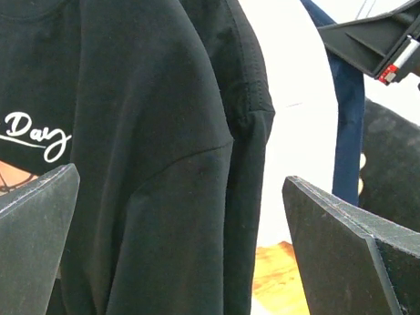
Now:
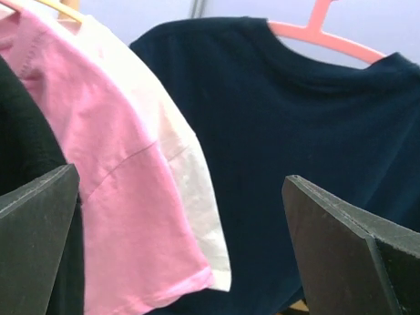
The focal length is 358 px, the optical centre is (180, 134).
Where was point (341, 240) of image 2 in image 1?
on the gripper
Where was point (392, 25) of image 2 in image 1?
out of view
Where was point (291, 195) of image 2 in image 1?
on the gripper
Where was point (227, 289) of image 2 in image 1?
hidden
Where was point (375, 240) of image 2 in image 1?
on the gripper
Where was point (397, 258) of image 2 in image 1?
on the gripper
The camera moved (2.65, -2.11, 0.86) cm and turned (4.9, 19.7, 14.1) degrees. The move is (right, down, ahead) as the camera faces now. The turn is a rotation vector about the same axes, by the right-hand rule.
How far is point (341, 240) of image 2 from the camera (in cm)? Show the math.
In image 1: it moves with the camera, so can't triangulate
Depth ≈ 9.4 cm
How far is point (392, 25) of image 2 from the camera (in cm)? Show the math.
In image 1: out of view, so can't triangulate
Depth ≈ 74.2 cm
